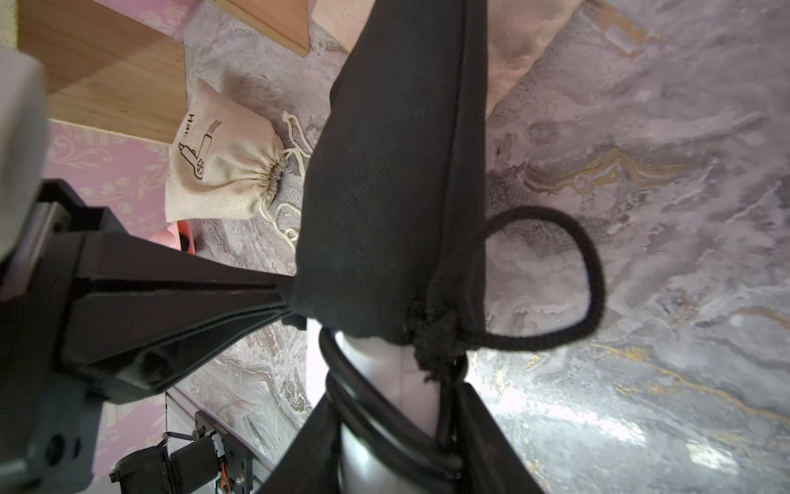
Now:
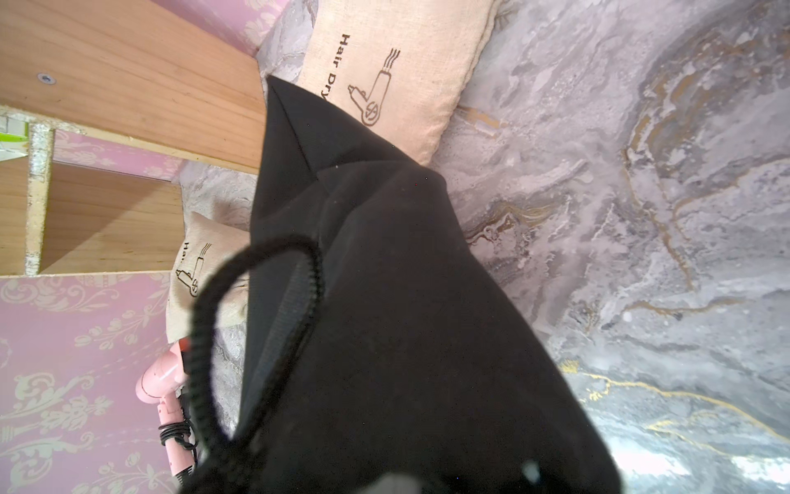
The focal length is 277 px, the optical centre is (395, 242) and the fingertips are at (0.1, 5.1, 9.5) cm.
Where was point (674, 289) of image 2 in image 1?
out of view
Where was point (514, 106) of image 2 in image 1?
[679, 13]
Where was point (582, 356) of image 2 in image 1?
[655, 347]
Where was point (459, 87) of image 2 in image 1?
out of view
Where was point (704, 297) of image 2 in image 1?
out of view
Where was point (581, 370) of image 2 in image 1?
[649, 361]
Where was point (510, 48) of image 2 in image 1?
out of view
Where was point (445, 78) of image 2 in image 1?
out of view
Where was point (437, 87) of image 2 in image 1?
out of view
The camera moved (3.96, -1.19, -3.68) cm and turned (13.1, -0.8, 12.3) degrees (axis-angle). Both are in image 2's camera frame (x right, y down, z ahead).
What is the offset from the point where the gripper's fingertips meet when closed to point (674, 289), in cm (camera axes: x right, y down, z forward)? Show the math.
Match in image 1: out of view, so can't triangulate
Depth ≈ 15.0 cm
Right of the camera = (x − centre x) × depth ÷ focal length = (674 − 395) × 15.0 ÷ 277 = 15.1 cm
Down from the camera = (y − centre y) × depth ÷ focal length = (289 − 242) × 15.0 ÷ 277 = 2.5 cm
Offset = (right, down, depth) − fingertips = (15.1, 2.5, 15.0) − (0.1, 5.1, 9.5) = (15.0, -2.6, 5.5) cm
Between the fingers? no
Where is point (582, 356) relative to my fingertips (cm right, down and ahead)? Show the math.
Match in image 1: (655, 347)
Lens distortion: small
Corrected for the turn = (655, 347) rotated by (-13.1, 0.8, -12.3) degrees = (714, 361)
Shift in x = 714 − 582 = 132 px
Pixels from centre = 714 − 395 = 319 px
Depth = (focal length × move right − pixels from centre × move ahead) ÷ shift = (277 × 3.96 − 319 × (-3.68)) ÷ 132 = (1096.92 − (-1173.92)) ÷ 132 = 2270.84 ÷ 132 = 17.2 cm
Right of the camera ≈ 11.6 cm
Down from the camera ≈ 6.6 cm
Offset = (right, down, depth) − fingertips = (11.6, 6.6, 17.2) − (0.1, 5.1, 9.5) = (11.5, 1.5, 7.7) cm
Between the fingers? no
